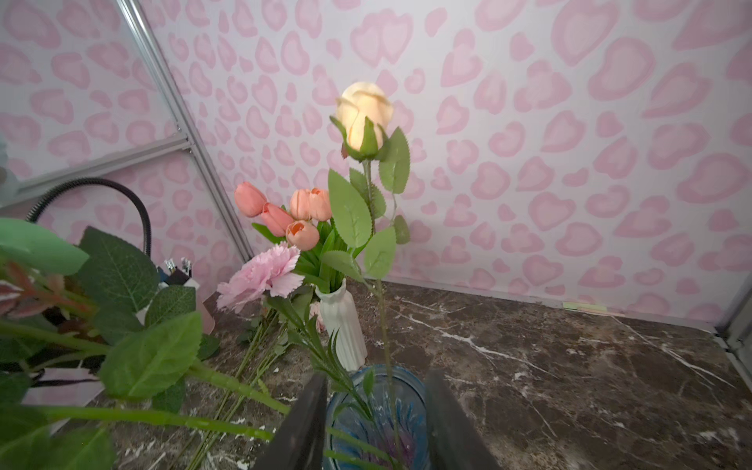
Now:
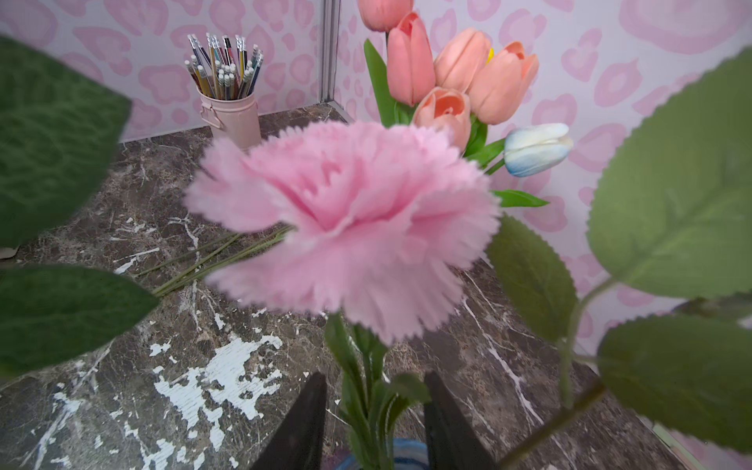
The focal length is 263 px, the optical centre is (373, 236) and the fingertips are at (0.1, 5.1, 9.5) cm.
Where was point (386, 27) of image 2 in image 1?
[258, 213]
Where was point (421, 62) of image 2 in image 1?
[280, 217]
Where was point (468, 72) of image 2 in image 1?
[305, 207]
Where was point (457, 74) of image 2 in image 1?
[301, 210]
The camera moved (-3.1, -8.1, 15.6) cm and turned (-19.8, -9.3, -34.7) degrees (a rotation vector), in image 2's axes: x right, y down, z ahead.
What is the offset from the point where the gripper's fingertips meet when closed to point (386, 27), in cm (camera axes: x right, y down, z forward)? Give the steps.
In image 1: (258, 213)
Lens distortion: small, but non-square pixels can throw off triangulation
Depth ≈ 17.4 cm
Right of the camera ≈ 0.9 cm
Down from the camera ≈ -12.9 cm
From the fingertips = (right, down, depth) − fingertips = (0.9, -12.9, 17.4) − (0.1, 5.1, 9.5) = (0.8, -18.0, 7.9) cm
Between the fingers? no
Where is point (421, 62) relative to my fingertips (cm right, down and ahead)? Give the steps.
In image 1: (280, 217)
Lens distortion: small
Without the rotation = (280, 217) rotated by (19.8, 9.3, 34.7) degrees = (373, 84)
Shift in x = 373 − 421 = -48 px
Pixels from centre = 373 − 373 = 0 px
Depth = (focal length × move right − pixels from centre × move ahead) / shift = (263 × (-3.1) − 0 × 15.6) / (-48) = (-815.3 − 0) / (-48) = -815.3 / (-48) = 17.0 cm
Right of the camera ≈ 3.1 cm
Down from the camera ≈ -10.5 cm
From the fingertips = (right, down, depth) − fingertips = (3.1, -10.5, 17.0) − (0.1, 5.1, 9.5) = (3.0, -15.6, 7.5) cm
Between the fingers? no
